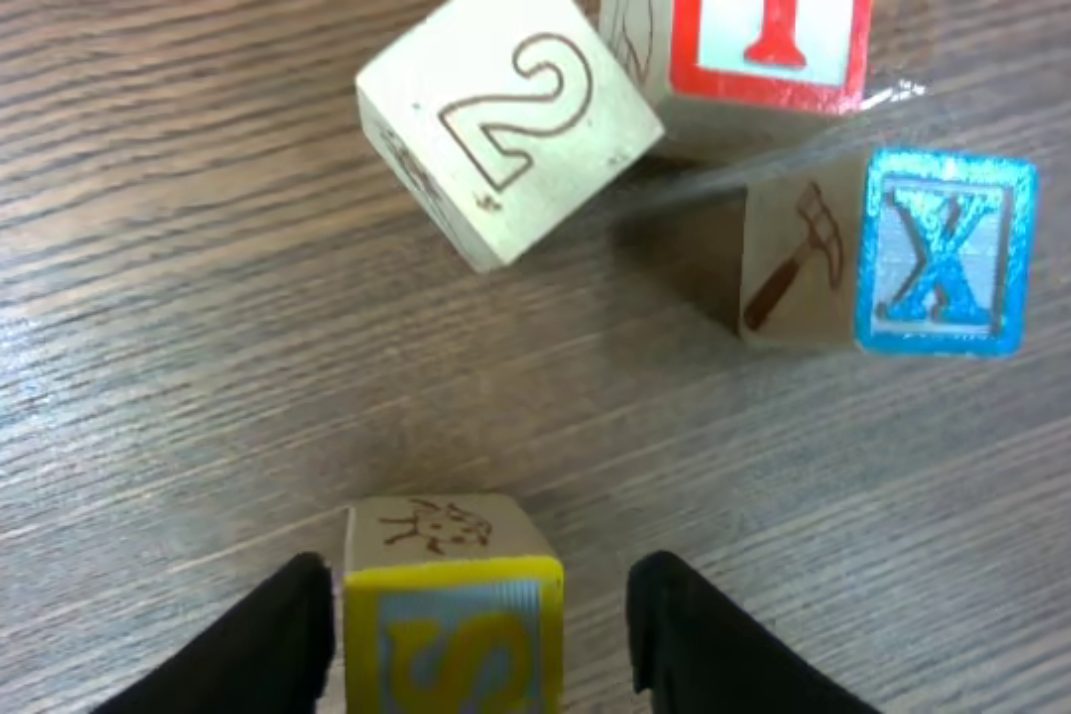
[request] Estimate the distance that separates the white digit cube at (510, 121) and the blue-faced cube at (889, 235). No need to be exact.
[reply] about 6 cm
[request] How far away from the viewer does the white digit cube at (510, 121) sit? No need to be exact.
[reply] about 8 cm
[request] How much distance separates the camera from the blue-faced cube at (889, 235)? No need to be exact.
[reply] about 9 cm
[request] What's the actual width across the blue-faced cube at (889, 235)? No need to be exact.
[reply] about 3 cm
